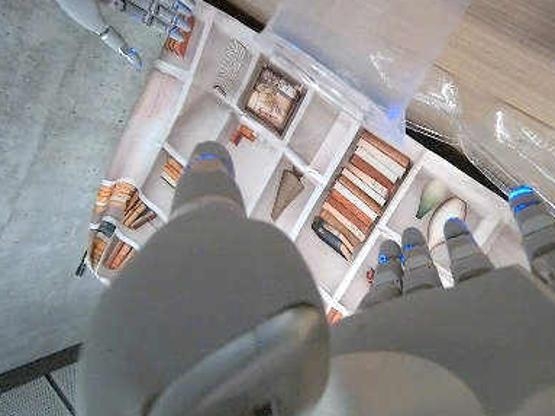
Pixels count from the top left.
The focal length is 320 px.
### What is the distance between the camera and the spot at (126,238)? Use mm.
1084 millimeters

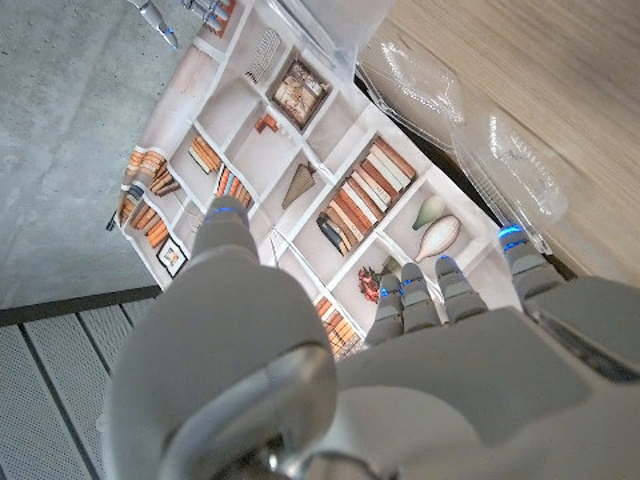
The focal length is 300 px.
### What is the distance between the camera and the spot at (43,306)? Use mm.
1431 millimeters

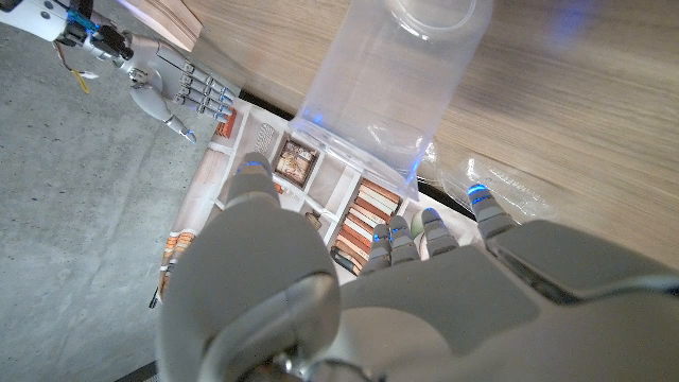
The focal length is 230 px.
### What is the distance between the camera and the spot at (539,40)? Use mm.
121 millimeters

